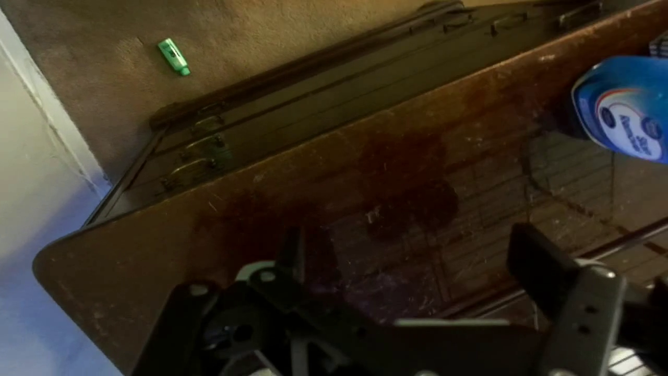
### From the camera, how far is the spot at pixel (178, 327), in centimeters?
Maybe 9.2 centimeters.

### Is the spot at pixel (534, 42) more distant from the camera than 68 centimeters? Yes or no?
No

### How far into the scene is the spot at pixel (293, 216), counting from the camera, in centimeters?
44.0 centimeters, roughly.

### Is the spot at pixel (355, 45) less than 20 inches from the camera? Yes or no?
No

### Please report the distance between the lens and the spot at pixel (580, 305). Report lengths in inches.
Around 3.7 inches.

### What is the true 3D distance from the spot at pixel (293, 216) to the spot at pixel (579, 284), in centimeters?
Close to 35.2 centimeters.

